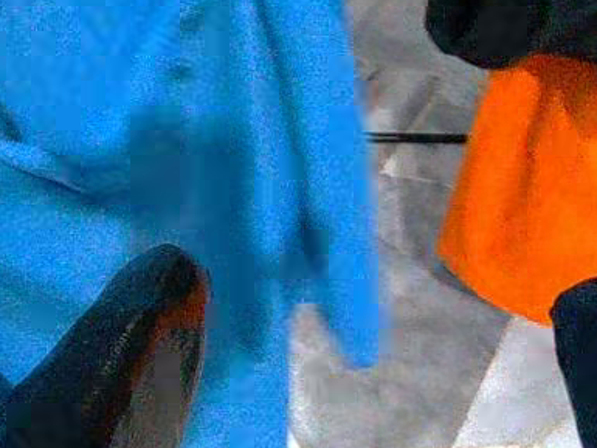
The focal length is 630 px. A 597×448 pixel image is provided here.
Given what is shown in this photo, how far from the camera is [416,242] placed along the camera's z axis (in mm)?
965

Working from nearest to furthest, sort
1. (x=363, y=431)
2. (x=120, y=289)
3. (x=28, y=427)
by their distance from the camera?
(x=28, y=427), (x=120, y=289), (x=363, y=431)

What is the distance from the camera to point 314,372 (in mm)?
831

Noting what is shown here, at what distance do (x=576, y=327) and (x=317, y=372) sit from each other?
76.3cm

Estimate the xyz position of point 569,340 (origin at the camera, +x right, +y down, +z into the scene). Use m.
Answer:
(0.041, 0.018, 0.093)

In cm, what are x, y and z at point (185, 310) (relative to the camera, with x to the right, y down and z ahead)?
(-1.5, 1.2, 8.5)

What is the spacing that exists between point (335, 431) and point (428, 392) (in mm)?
135

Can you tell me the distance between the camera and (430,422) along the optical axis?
78.6 cm

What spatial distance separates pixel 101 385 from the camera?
6.5 centimetres

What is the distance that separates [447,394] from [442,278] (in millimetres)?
185

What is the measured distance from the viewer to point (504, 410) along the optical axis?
796 mm

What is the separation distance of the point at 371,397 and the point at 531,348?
23.9 cm

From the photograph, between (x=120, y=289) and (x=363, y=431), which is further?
(x=363, y=431)

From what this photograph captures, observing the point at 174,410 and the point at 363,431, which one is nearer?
the point at 174,410

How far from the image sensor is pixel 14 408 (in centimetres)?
6.4

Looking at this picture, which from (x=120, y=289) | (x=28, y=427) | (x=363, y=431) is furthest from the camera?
(x=363, y=431)

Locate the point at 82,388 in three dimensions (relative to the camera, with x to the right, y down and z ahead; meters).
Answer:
(-0.022, 0.017, 0.065)

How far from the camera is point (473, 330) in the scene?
2.851 feet

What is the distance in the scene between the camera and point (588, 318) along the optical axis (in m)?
0.088

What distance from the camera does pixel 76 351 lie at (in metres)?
0.071

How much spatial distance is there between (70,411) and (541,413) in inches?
33.06

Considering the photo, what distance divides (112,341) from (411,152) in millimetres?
1047

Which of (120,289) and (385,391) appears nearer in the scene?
(120,289)
